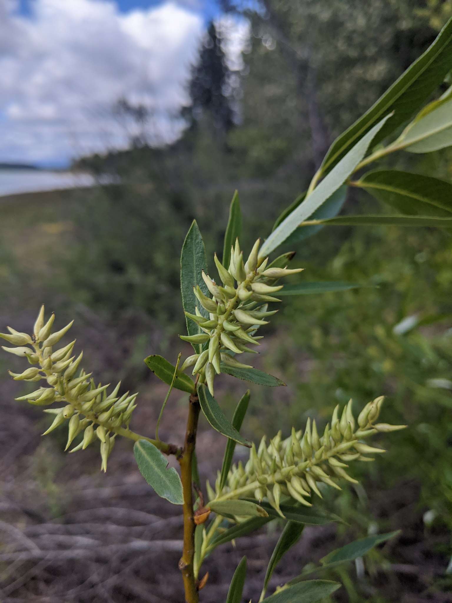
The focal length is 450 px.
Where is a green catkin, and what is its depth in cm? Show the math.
Pixel: (305, 460)
Edges: (211, 498), (404, 425)
Size in pixels = √((404 - 211)² + (498 - 425)²) = 206 px
Actual size ≈ 4.6 cm
Distance = focal length × actual size / size in pixels = 450 × 4.6 / 206 = 10.0 cm
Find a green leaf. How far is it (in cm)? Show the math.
Pixel: (320, 192)
Edges: (261, 256), (388, 116)
Size in pixels = √((388 - 261)² + (256 - 116)²) = 189 px
Actual size ≈ 4.5 cm
Distance = focal length × actual size / size in pixels = 450 × 4.5 / 189 = 10.7 cm
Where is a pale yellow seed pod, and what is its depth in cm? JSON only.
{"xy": [387, 427], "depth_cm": 9.0}
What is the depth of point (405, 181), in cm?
11.4
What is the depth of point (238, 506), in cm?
9.6
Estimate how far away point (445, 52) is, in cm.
10.1
